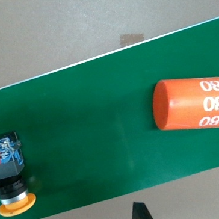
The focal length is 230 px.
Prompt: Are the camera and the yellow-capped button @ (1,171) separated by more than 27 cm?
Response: no

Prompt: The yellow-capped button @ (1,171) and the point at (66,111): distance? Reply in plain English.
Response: The estimated distance from the point at (66,111) to the yellow-capped button @ (1,171) is 8.5 cm.

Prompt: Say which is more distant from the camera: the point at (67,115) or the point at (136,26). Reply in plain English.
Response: Measured from the camera, the farther of the point at (67,115) and the point at (136,26) is the point at (136,26).

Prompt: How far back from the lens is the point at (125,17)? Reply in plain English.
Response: Seen from the camera, the point at (125,17) lies at a depth of 28.8 cm.

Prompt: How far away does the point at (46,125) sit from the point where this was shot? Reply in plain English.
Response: The camera sees the point at (46,125) at a depth of 22.9 cm.

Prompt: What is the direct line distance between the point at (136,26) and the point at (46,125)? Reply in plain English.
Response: As the crow flies, the point at (136,26) to the point at (46,125) is 16.3 cm.

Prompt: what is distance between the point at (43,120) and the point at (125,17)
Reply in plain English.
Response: The 3D distance between the point at (43,120) and the point at (125,17) comes to 15.9 cm.

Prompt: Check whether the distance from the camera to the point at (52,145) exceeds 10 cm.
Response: yes

